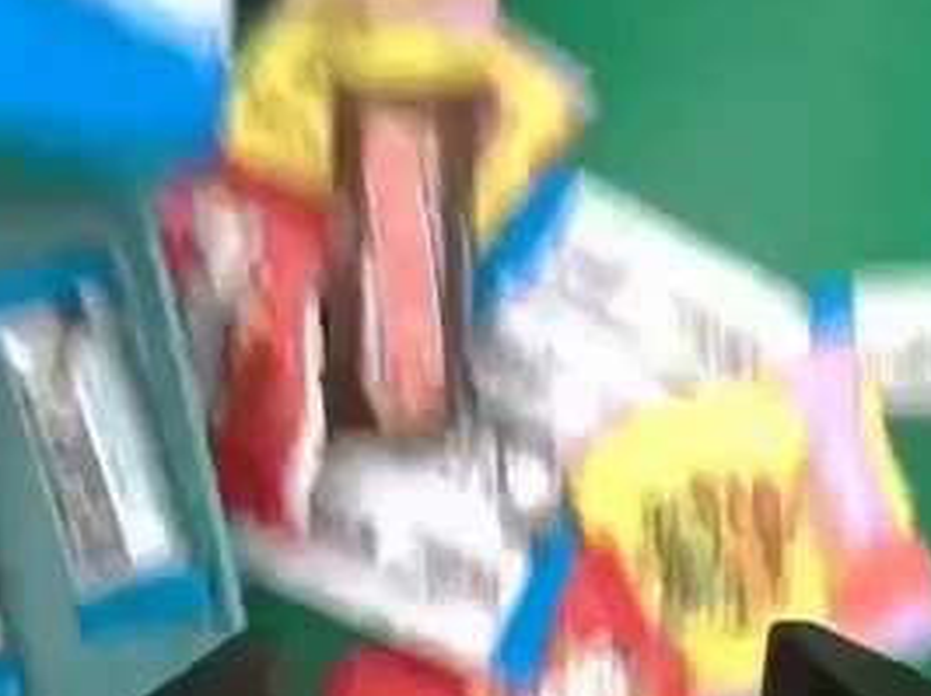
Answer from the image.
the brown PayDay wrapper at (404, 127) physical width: 3.3 centimetres.
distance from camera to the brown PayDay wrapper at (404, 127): 27.4 centimetres.
